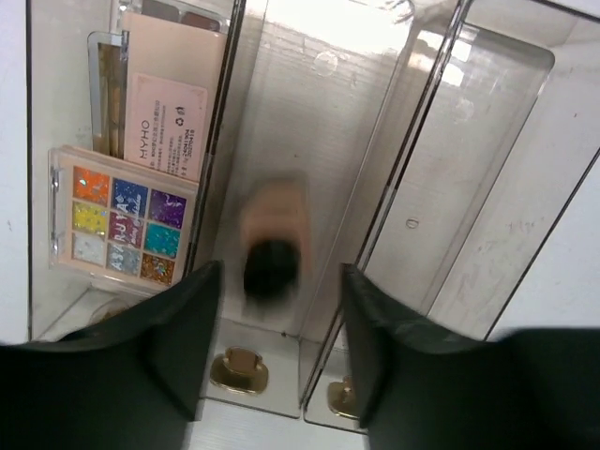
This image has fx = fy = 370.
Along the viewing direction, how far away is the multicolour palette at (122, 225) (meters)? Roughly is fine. approximately 0.19 m
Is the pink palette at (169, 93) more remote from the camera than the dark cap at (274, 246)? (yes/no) no
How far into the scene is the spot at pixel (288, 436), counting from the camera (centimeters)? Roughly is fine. approximately 31 cm
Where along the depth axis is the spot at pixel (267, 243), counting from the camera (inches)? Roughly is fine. approximately 8 in
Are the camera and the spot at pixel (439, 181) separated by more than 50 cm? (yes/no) no
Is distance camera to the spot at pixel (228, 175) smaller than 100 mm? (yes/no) no
